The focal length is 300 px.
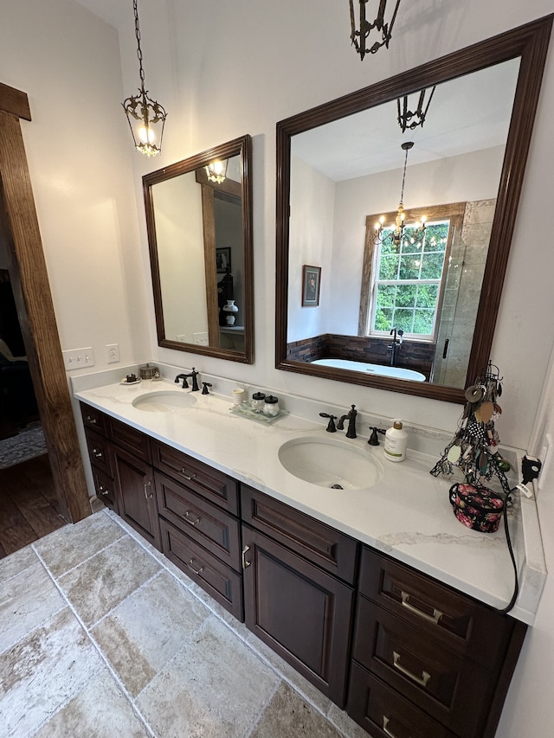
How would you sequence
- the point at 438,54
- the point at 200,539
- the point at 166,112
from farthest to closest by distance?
the point at 166,112 > the point at 200,539 > the point at 438,54

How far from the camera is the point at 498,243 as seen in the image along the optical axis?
3.18ft

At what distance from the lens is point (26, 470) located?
8.48ft

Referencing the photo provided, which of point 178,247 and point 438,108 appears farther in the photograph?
point 178,247

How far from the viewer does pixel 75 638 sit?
4.47 ft

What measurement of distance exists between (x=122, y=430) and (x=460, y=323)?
1.73m

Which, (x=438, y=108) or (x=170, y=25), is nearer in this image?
(x=438, y=108)

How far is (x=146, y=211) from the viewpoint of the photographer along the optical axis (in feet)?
6.50

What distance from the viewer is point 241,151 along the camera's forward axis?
4.77 feet

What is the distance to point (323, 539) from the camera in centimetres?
95

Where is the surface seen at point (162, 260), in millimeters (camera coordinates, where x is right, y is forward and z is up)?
(-784, 2025, 739)

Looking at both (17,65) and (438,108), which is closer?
(438,108)

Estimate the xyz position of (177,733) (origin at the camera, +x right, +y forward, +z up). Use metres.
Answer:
(-0.36, 1.07, -1.32)

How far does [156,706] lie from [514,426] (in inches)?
67.2

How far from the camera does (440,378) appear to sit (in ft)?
3.80

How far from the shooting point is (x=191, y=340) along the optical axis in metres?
2.01

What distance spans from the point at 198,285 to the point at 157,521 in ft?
4.62

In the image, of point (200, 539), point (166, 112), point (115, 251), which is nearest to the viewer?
point (200, 539)

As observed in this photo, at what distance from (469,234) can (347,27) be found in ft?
2.97

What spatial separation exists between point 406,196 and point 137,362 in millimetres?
2013

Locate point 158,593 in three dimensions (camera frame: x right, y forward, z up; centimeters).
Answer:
(-63, 157, -119)

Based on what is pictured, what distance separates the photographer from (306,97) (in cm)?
125

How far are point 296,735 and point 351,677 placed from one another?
13.0 inches
